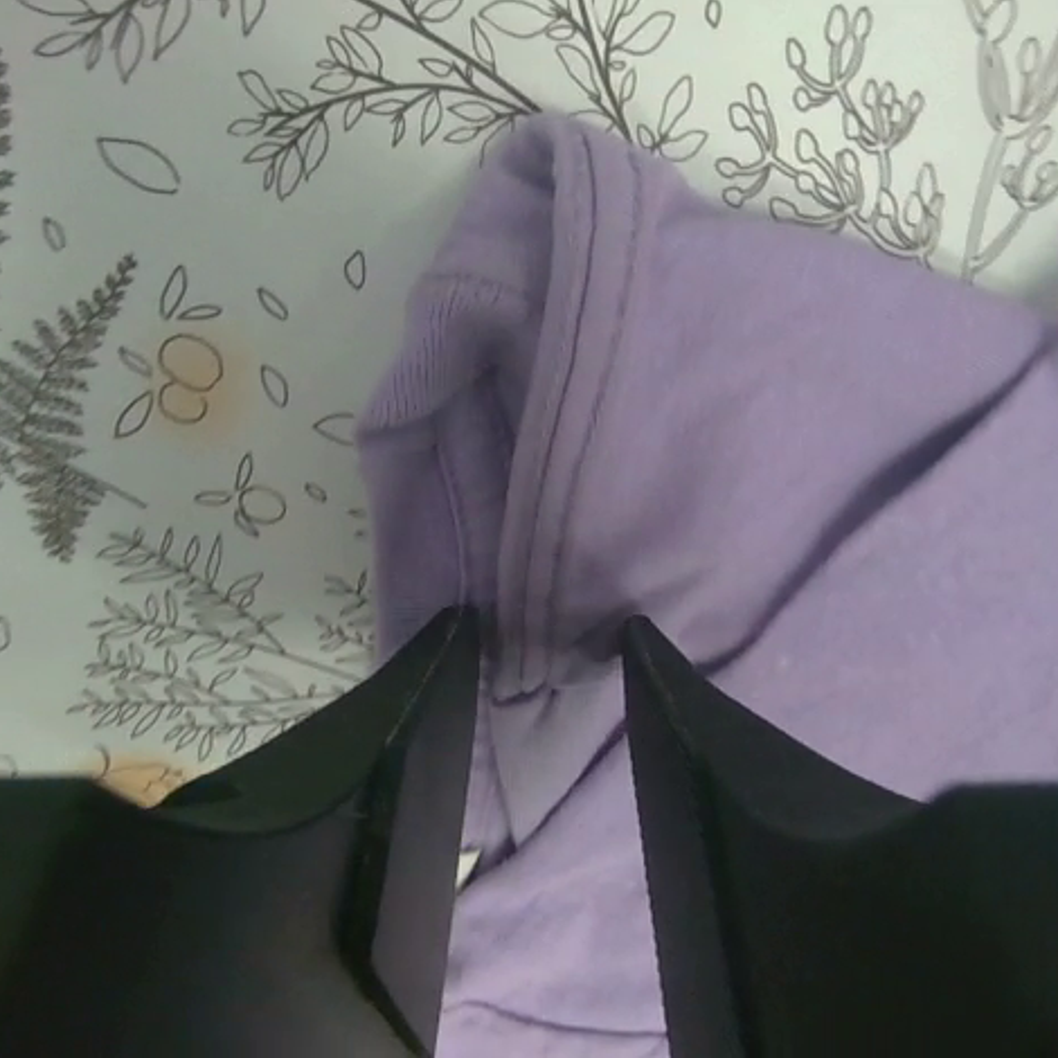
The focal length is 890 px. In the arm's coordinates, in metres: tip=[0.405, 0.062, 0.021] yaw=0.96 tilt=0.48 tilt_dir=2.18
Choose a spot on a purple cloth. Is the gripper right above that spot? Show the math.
Purple cloth: pixel (971, 541)
Going straight down, the gripper lands at: (543, 632)
Gap right in the picture: about 0.076 m
Gap up in the picture: about 0.012 m
Picture right, in the arm's axes = (cos(yaw), sin(yaw)) = (cos(0.96), sin(0.96)) = (0.574, 0.819)
Picture up, in the arm's axes = (-sin(yaw), cos(yaw)) = (-0.819, 0.574)
Move = gap right * picture right + gap up * picture up = 0.076 * (0.574, 0.819) + 0.012 * (-0.819, 0.574) = (0.034, 0.069) m
Target = tip + move = (0.405, 0.062) + (0.034, 0.069) = (0.439, 0.131) m
Length of the move = sqrt(0.034^2 + 0.069^2) = 0.077 m
Lined up (within 0.02 m)? 0.077 >= 0.02, so no
